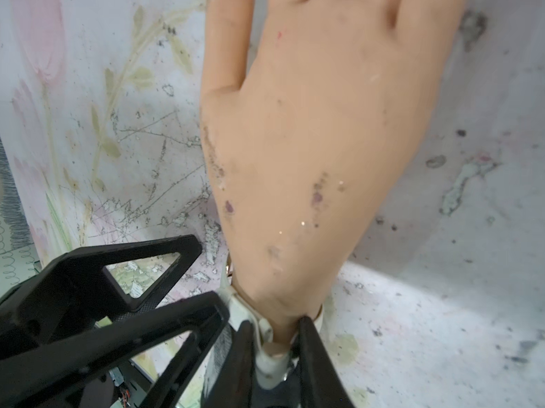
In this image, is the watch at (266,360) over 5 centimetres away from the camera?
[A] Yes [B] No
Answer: A
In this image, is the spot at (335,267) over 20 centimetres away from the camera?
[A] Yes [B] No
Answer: B
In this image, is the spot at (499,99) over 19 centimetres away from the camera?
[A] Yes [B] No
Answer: B
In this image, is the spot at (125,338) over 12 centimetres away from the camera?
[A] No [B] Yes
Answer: A
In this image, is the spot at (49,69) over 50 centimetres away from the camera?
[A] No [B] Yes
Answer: A
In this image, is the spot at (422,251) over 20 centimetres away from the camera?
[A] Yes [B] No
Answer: B
